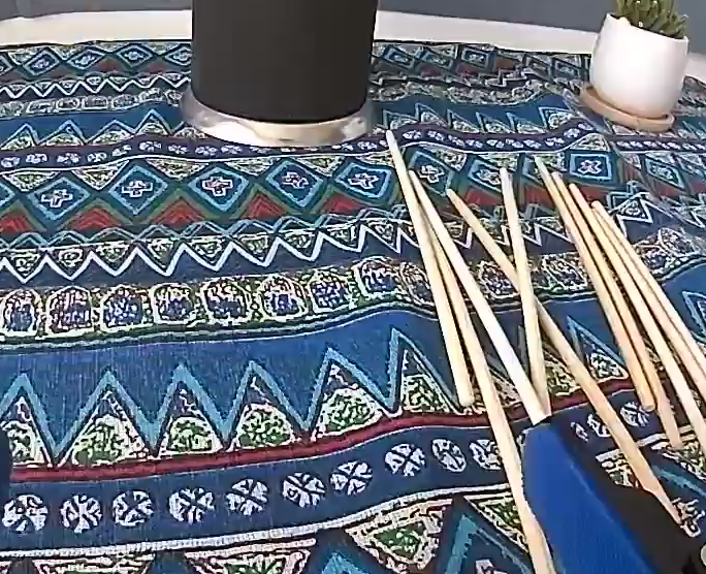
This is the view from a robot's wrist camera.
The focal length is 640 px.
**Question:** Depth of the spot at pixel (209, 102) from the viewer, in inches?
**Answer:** 13.3 inches.

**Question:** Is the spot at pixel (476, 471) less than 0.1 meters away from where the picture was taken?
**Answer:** No.

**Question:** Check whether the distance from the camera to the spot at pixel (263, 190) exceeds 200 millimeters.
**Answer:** Yes.

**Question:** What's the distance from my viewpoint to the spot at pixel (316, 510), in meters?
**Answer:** 0.159 meters.

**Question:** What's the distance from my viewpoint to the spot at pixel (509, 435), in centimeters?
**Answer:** 18.6 centimeters.

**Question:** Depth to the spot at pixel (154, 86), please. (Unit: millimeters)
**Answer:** 387 millimeters.

